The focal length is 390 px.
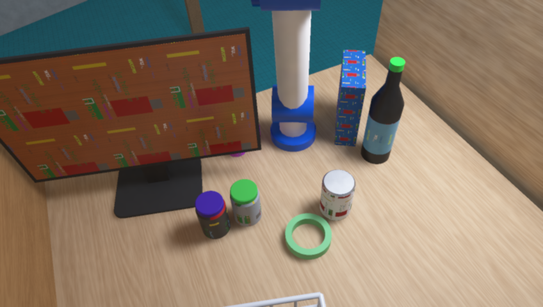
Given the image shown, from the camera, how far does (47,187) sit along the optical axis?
1.02m

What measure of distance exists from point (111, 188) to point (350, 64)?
692mm

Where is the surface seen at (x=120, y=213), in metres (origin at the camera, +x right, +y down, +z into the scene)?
(-0.371, 0.146, 0.948)

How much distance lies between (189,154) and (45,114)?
0.31 m

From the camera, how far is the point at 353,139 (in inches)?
41.11

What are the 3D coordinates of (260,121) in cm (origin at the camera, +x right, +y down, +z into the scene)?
(-3.3, -9.4, 114.3)

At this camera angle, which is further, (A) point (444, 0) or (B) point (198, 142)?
(A) point (444, 0)

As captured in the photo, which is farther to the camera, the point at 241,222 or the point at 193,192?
the point at 193,192

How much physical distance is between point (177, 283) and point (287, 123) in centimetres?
47.0

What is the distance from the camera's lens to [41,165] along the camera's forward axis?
0.88 m

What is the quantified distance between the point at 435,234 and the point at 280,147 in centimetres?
43.9

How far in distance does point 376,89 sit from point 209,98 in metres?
0.62

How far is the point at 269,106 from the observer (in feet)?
3.88

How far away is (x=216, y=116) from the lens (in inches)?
33.41

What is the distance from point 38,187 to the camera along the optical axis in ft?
3.19

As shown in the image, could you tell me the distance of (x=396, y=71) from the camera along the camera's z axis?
0.82 m

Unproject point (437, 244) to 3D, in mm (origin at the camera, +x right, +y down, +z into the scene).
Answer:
(373, 203, 869)

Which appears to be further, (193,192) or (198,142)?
(193,192)

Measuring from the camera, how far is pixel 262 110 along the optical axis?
3.853 feet

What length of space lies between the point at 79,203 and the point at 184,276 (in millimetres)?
358

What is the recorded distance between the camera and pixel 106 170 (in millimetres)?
927
